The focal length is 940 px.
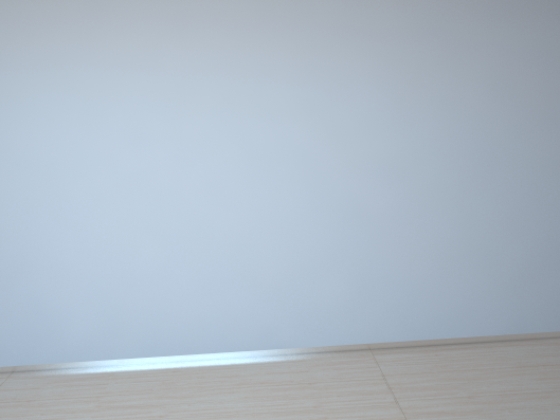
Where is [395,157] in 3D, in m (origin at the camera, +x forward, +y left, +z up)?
(6.10, -0.74, 0.34)

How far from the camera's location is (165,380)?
575 cm

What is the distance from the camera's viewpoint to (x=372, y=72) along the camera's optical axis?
604cm

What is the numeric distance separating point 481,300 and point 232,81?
2159 mm

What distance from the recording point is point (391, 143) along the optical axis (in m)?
6.09

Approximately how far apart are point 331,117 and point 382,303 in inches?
49.4

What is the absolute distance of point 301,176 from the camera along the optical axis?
609 centimetres

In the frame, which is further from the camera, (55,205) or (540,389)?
(55,205)

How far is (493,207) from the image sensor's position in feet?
20.2

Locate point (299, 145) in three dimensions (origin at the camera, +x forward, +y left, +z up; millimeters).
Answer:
(6071, -120, 415)

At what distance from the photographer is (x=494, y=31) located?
6.04 m

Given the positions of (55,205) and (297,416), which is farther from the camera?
(55,205)

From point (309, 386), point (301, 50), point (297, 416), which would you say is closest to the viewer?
point (297, 416)

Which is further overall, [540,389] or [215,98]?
[215,98]

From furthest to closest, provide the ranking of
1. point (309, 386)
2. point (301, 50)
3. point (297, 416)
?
1. point (301, 50)
2. point (309, 386)
3. point (297, 416)

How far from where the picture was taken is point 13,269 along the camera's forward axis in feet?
20.0

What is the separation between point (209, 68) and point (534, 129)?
2.11m

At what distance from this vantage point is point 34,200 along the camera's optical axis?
238 inches

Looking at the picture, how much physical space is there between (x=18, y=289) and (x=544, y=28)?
3779mm

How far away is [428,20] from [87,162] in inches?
92.7

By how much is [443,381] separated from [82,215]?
251cm

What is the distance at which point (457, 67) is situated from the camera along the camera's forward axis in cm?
606

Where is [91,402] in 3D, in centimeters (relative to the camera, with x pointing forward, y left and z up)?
(537, 109, -112)
